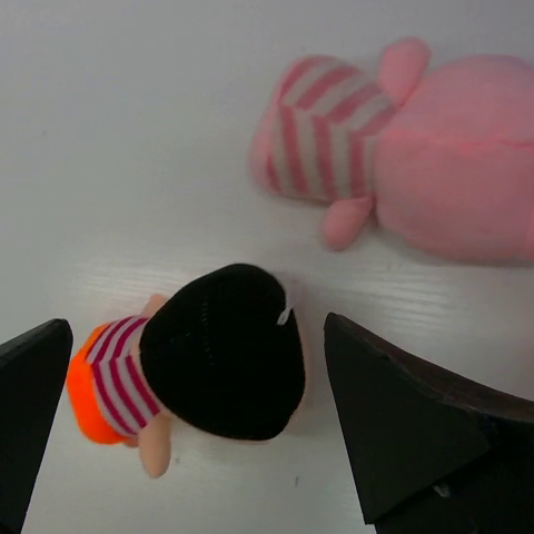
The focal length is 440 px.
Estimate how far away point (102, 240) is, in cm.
37.8
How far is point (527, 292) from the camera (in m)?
0.275
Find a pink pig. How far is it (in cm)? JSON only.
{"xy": [452, 152], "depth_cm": 22.8}
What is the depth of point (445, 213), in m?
0.237
